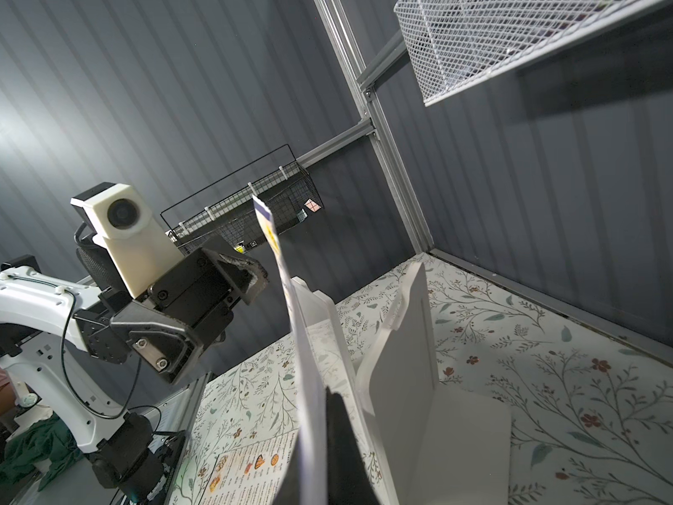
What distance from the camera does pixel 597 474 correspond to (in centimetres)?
27.7

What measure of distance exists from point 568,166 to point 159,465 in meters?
0.80

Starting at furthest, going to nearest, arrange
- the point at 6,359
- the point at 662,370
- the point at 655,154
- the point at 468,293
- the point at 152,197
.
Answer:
the point at 152,197, the point at 468,293, the point at 6,359, the point at 662,370, the point at 655,154

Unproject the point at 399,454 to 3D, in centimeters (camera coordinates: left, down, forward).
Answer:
(-6.2, 18.9, 28.8)

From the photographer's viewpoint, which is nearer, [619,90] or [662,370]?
[619,90]

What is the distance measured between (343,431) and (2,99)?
958mm

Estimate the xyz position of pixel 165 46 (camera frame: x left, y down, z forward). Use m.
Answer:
(0.392, -0.438, 0.629)

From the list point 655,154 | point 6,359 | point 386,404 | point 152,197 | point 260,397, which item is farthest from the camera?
point 152,197

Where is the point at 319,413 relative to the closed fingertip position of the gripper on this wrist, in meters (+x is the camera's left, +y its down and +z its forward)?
(0.003, -0.006, -0.015)

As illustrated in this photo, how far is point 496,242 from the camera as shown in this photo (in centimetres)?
57.8

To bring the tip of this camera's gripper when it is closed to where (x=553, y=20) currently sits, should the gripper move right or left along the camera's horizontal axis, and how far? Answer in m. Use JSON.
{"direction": "right", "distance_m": 0.154}

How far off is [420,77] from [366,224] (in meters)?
0.49

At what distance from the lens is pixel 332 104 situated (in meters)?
0.73

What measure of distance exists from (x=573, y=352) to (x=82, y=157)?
99.6 cm

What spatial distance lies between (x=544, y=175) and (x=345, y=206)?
18.52 inches

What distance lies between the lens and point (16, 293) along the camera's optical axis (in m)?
0.35

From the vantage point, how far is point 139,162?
2.187ft

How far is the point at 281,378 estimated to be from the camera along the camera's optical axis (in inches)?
25.11

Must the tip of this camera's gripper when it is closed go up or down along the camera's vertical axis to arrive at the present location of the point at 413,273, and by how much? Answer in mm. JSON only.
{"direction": "up", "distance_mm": 28}

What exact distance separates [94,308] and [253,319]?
500 millimetres

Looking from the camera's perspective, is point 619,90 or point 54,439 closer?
point 619,90

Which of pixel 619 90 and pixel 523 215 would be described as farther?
pixel 523 215

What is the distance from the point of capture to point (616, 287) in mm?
395

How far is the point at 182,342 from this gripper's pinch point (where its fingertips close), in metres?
0.14

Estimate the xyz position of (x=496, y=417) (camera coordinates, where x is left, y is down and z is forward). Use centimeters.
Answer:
(-19.7, 18.9, 35.6)

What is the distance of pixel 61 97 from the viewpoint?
60.9 cm

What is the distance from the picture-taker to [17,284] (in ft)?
1.14
